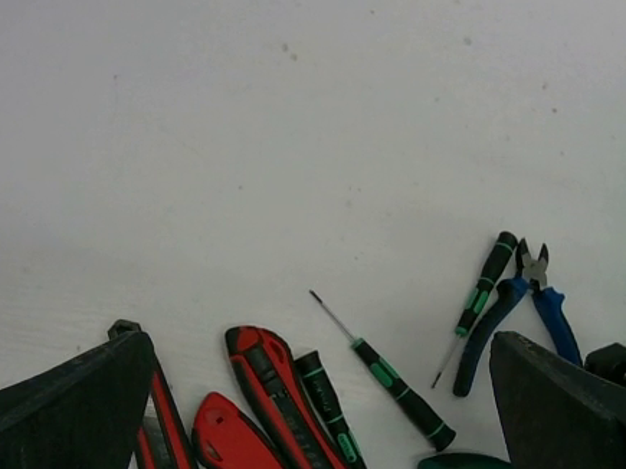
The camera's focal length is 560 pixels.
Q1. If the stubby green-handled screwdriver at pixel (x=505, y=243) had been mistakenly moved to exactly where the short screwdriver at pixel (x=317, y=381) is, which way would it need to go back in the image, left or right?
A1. Right.

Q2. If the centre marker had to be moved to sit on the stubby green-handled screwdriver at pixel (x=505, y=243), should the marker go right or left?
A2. Right.

